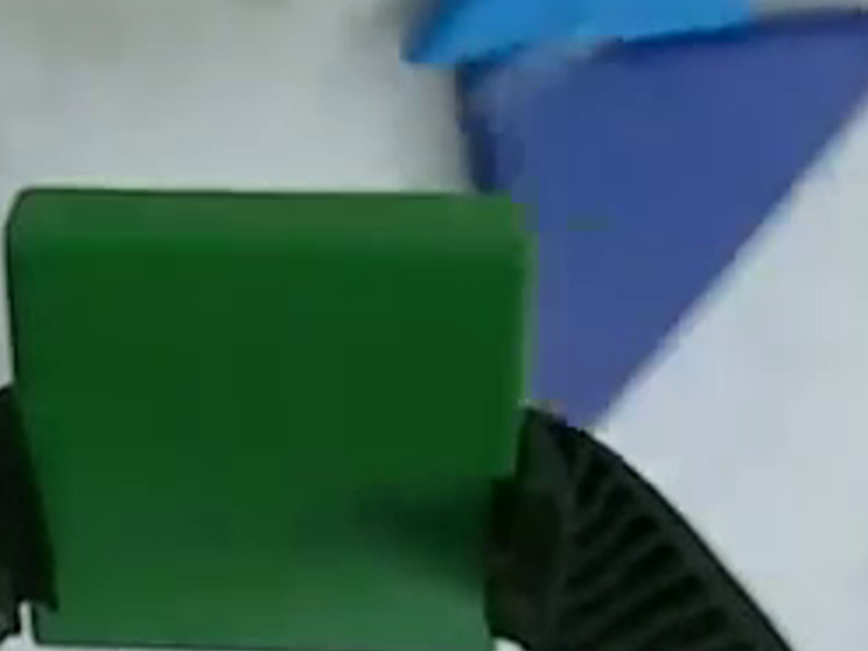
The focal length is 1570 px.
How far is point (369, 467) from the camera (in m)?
0.122
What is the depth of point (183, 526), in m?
0.124
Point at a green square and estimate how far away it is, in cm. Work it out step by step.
Position in the image: (267, 386)
Endpoints: (22, 419), (519, 428)
Apparent size = sqrt((519 - 22)**2 + (428 - 419)**2) = 497 px
Physical size ~ 3.8 cm
Distance from the camera = focal length * physical size / apparent size = 1570 * 3.8 / 497 = 12.0 cm
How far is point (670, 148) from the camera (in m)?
0.157
